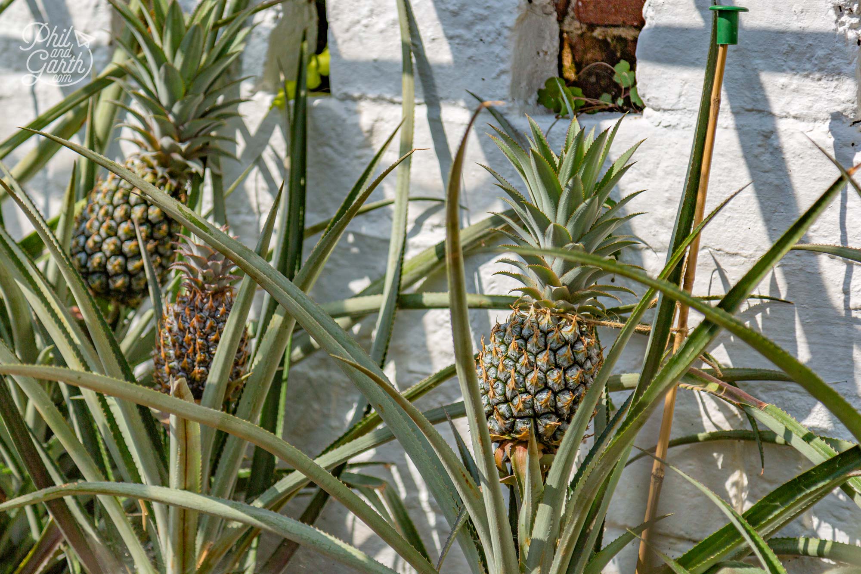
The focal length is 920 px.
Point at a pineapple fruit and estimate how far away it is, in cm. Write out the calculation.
Position in the image: (551, 286)
Edge pixels: (499, 464), (577, 123)
Size in the image = sqrt((577 - 499)^2 + (464 - 123)^2) = 350 px
True size ≈ 32.2 cm
Distance from the camera = focal length * true size / size in the image = 920 * 32.2 / 350 = 84.6 cm
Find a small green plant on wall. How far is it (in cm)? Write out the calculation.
Position in the image: (592, 104)
Edge pixels: (538, 99), (636, 90)
Size in the image = sqrt((636 - 538)^2 + (99 - 90)^2) = 98 px
True size ≈ 11.9 cm
Distance from the camera = focal length * true size / size in the image = 920 * 11.9 / 98 = 111.7 cm
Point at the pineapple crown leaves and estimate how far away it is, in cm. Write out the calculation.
Position in the image: (565, 215)
Edge pixels: (568, 311), (571, 120)
Size in the image = sqrt((571 - 568)^2 + (311 - 120)^2) = 191 px
True size ≈ 17.7 cm
Distance from the camera = focal length * true size / size in the image = 920 * 17.7 / 191 = 85.3 cm
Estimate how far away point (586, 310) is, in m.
0.86
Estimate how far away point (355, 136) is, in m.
1.18
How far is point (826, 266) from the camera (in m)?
0.94
